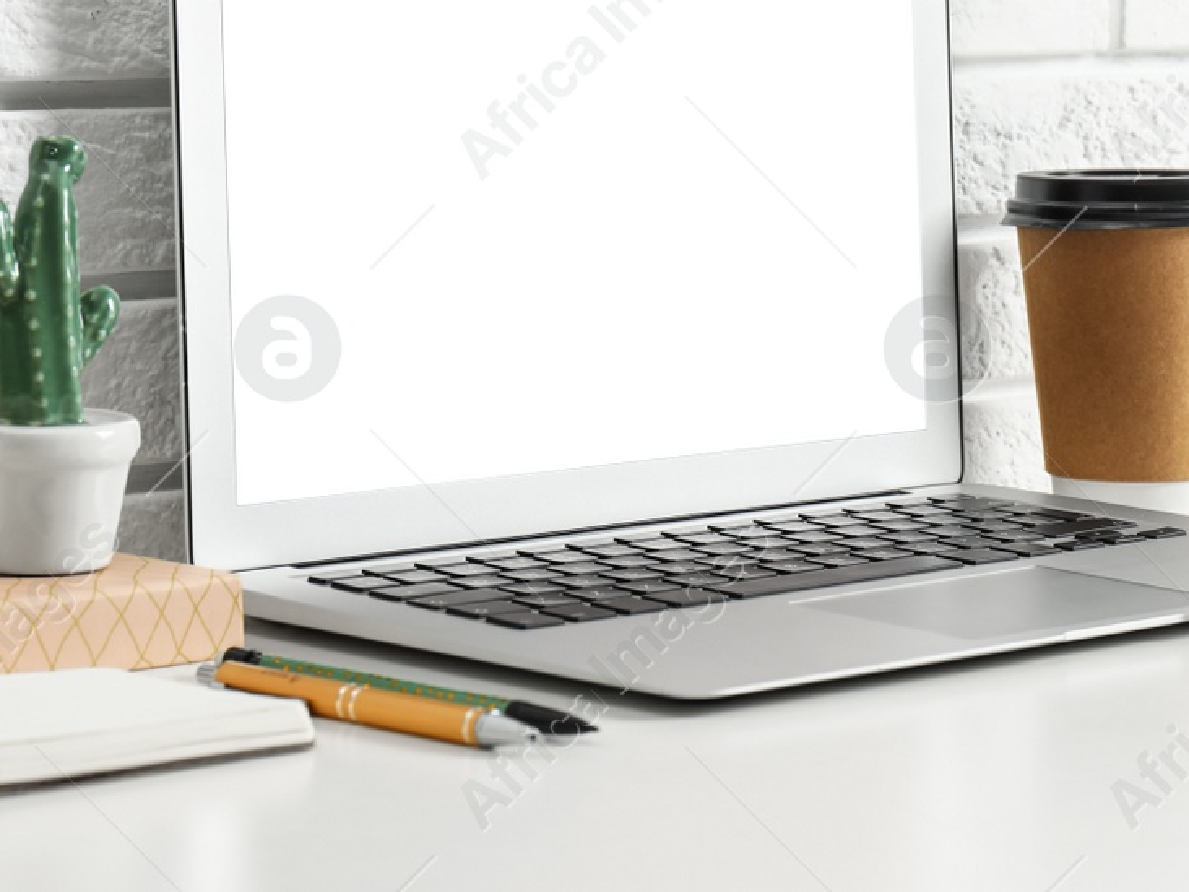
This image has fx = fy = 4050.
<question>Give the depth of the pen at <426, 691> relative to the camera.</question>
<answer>105.3 cm</answer>
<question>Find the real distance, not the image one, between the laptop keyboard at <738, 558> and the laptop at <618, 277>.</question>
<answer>11.3 cm</answer>
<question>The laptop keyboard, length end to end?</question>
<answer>26.0 cm</answer>
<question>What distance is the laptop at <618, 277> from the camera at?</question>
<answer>129.8 cm</answer>
